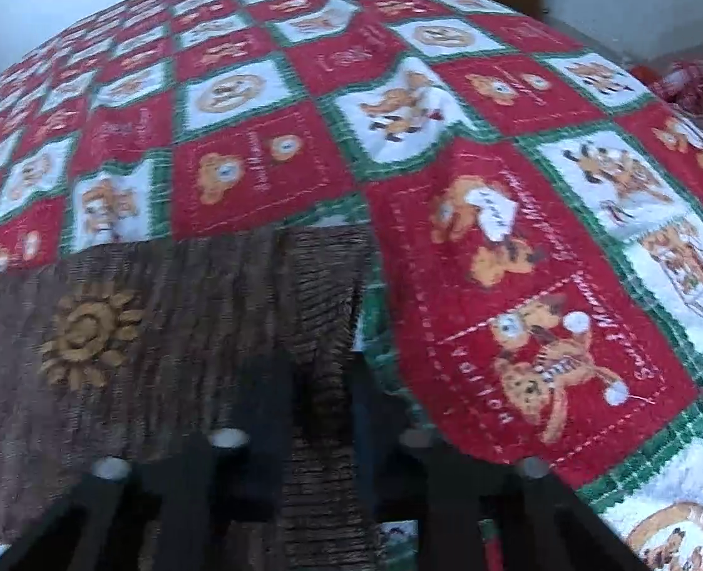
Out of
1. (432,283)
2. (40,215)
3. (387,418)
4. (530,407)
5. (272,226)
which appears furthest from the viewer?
(40,215)

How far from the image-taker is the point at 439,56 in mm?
240

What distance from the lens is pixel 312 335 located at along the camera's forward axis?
0.130 metres

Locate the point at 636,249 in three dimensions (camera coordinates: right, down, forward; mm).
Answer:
(130, -14, 138)

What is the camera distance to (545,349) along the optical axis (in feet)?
0.401

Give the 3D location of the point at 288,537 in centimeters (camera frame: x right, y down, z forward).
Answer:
(-1.7, 7.4, 9.4)

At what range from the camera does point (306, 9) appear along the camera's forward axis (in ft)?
1.084

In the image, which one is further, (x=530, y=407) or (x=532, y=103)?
(x=532, y=103)

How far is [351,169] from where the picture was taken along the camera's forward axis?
0.599 feet

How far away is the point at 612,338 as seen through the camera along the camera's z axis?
12.0 cm

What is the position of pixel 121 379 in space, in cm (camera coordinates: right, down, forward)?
(-8.7, 3.8, 12.6)

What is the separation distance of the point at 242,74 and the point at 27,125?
280 mm

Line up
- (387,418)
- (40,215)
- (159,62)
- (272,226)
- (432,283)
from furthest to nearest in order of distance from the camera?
(159,62) → (40,215) → (272,226) → (432,283) → (387,418)

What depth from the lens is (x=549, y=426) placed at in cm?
10.8

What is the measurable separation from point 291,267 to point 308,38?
0.247 meters

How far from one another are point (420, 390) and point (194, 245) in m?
0.116

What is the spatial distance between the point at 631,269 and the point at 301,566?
6.49 inches

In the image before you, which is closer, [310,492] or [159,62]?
[310,492]

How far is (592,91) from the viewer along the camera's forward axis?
218 millimetres

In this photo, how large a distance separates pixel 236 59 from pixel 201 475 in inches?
12.69

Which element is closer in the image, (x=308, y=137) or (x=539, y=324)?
(x=539, y=324)

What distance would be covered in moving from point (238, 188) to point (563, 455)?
18.7cm

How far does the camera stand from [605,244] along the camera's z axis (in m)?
0.142
